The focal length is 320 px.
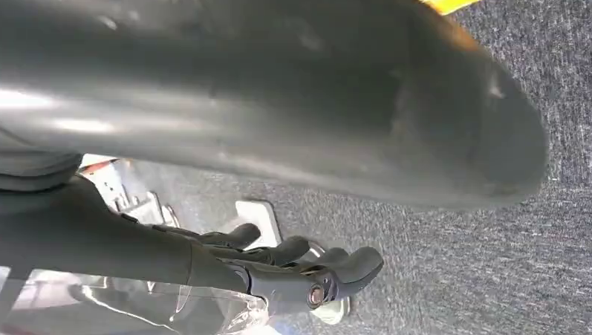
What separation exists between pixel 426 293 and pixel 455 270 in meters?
0.138

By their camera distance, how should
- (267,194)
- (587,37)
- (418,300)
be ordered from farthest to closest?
(267,194)
(418,300)
(587,37)

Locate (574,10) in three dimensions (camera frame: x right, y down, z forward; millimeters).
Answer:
(413, -233, 480)

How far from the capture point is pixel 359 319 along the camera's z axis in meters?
1.155

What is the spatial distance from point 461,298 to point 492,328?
87mm

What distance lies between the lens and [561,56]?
50.7cm

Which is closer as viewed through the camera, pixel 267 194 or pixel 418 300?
pixel 418 300

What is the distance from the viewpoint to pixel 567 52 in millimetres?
500

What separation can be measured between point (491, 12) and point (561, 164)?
291 millimetres

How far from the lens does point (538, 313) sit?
0.665 metres

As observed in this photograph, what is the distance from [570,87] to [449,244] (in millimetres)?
419

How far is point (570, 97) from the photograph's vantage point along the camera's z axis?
51.5 centimetres

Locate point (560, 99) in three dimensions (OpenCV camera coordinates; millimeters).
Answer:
(432, -112, 525)

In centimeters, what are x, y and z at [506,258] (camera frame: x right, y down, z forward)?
(45.0, 19.5, 68.0)

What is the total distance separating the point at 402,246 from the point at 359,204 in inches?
6.78

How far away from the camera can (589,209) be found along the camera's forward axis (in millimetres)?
544

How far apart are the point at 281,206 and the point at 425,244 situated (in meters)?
0.630

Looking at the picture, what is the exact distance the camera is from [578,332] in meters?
0.618

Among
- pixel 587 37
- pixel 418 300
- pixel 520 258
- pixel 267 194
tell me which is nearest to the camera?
pixel 587 37

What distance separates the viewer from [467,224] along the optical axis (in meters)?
0.727

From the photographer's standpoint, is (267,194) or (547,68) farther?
(267,194)

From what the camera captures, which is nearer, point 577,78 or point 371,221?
point 577,78

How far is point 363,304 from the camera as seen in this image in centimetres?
110.7
